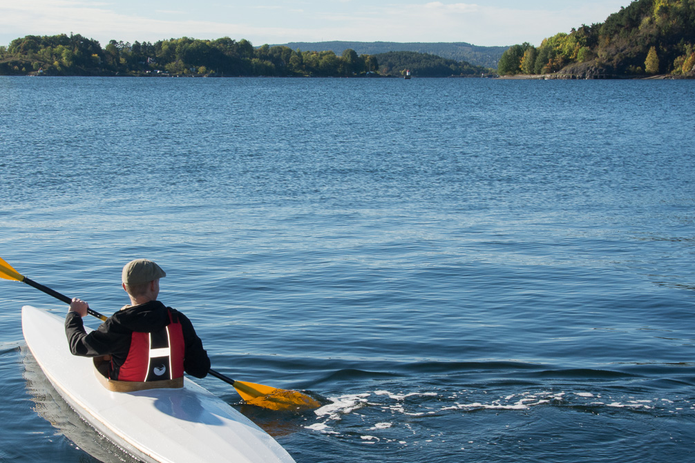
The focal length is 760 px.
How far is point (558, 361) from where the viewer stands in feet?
26.8

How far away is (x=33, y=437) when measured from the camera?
21.1ft

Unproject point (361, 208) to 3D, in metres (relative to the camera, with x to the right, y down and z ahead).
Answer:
(0.34, -0.54, 18.51)

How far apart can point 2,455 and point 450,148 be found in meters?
28.0

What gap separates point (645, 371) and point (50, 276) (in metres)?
8.63

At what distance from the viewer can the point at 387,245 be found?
47.5ft

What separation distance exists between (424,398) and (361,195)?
13.5m

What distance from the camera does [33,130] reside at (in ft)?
126

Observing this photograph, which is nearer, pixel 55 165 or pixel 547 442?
pixel 547 442

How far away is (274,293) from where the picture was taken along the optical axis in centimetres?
1125

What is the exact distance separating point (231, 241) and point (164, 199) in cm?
543

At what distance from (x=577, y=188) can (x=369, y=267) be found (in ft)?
36.7

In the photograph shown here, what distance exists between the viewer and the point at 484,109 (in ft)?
209

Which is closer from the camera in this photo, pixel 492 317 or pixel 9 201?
pixel 492 317

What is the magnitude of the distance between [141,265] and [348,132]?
35426 millimetres

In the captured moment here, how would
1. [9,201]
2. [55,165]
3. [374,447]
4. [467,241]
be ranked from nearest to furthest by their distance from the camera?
[374,447], [467,241], [9,201], [55,165]

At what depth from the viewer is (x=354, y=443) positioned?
243 inches

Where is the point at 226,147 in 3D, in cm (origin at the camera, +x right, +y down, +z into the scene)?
(-508, -354, 3222)

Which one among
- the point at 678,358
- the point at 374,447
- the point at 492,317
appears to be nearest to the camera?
the point at 374,447

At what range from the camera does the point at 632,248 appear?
47.2 feet

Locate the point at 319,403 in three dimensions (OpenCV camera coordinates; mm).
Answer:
(-262, 1612, 7069)

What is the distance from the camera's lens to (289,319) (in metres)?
10.0
